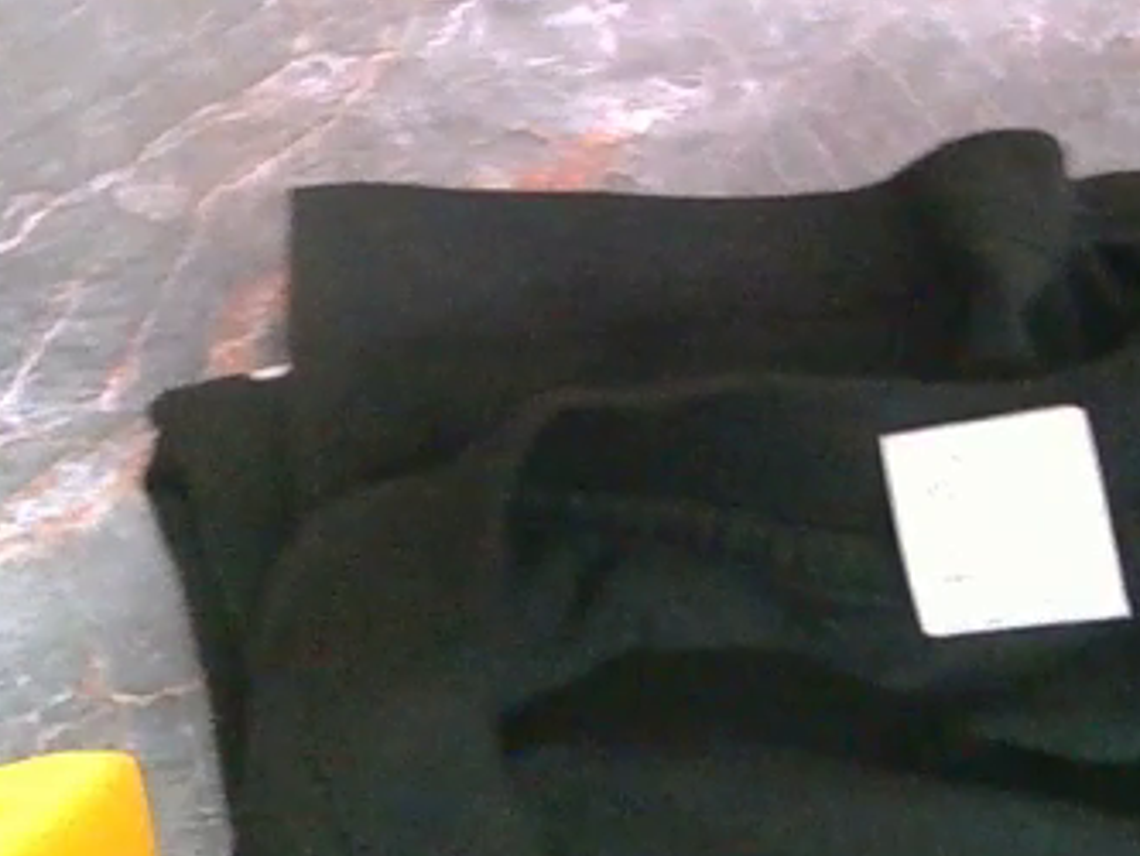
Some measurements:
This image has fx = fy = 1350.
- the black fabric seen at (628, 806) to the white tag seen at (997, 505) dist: 61 mm
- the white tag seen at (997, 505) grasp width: 27 mm
